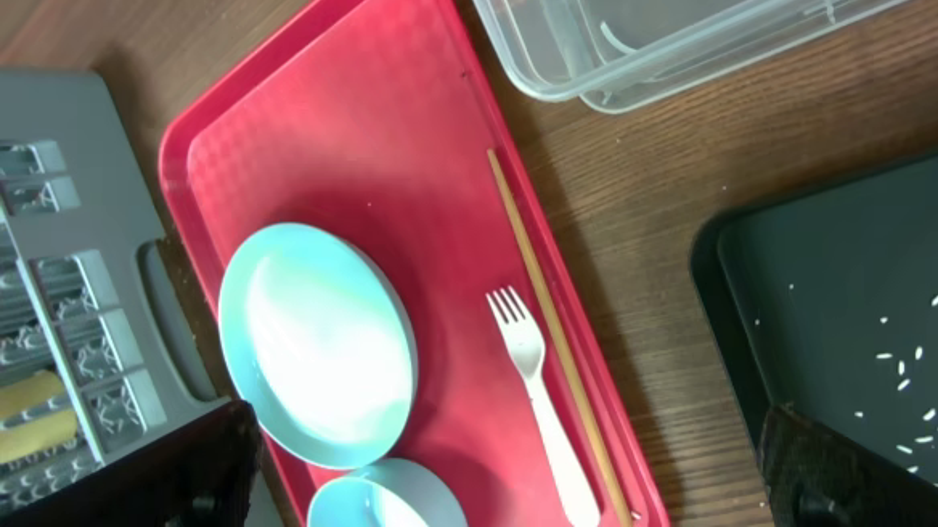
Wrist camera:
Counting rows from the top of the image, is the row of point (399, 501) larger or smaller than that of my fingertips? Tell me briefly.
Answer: The row number is larger for point (399, 501).
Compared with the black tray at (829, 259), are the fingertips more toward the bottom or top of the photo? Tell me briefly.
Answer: The fingertips are closer to the bottom edge than the black tray at (829, 259).
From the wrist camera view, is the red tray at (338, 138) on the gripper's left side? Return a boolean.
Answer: True
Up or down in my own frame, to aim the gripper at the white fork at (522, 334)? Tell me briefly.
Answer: It's down.
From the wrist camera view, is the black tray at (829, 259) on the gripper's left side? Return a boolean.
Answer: False
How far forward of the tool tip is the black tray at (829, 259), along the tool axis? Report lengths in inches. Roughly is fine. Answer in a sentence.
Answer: The forward offset of the black tray at (829, 259) from the gripper's fingertips along the approach axis is 6in.
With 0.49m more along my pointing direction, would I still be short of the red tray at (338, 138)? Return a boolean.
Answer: False
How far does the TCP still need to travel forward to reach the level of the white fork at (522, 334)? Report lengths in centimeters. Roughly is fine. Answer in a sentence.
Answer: The gripper's remaining advance to be level with the white fork at (522, 334) is 19cm.
